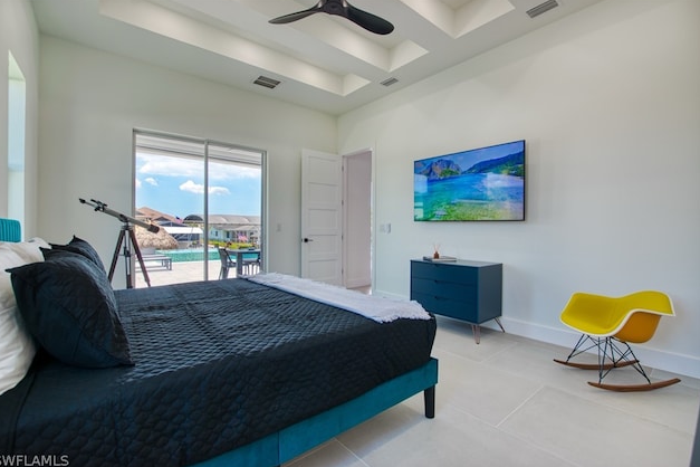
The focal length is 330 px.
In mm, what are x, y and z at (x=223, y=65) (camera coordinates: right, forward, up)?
(-1450, 3759, 1930)

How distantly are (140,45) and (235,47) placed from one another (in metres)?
0.93

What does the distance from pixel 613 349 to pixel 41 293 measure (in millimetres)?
3585

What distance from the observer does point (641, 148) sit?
2570mm

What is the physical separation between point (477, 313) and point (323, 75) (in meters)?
3.55

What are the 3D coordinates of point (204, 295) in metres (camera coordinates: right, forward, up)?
(-0.99, 2.24, -0.42)

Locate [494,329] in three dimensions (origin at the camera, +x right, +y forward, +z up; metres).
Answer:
(1.50, 3.45, -1.00)

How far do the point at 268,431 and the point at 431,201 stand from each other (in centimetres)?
323

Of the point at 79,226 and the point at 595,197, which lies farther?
the point at 79,226

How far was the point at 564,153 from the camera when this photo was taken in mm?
2965

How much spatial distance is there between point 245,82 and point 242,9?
1.49 meters

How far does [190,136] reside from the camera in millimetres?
4062

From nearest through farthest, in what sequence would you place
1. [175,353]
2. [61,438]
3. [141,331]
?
[61,438]
[175,353]
[141,331]

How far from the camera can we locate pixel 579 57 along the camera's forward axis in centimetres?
286

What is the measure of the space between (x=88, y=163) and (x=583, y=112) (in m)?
4.82

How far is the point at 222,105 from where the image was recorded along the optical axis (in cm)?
430

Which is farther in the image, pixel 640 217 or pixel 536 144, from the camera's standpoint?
pixel 536 144

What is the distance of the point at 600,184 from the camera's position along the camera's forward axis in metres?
2.77

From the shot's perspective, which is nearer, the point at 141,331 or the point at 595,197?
the point at 141,331

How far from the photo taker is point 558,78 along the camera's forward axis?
2.99 m

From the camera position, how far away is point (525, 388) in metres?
2.21

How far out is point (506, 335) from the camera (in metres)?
3.28

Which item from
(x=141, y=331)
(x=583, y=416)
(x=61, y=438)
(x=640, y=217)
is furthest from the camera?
(x=640, y=217)
